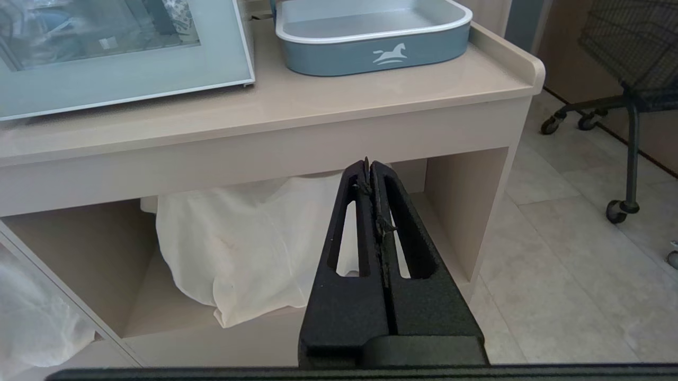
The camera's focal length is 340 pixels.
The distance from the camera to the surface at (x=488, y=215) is 26 inches.
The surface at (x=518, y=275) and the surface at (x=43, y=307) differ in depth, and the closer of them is the surface at (x=43, y=307).
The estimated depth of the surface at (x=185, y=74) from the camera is 20 inches.
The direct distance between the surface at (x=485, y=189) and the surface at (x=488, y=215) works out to 2 inches.
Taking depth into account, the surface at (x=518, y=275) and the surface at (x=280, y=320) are 36 inches apart.
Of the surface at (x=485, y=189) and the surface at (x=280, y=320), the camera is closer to the surface at (x=485, y=189).
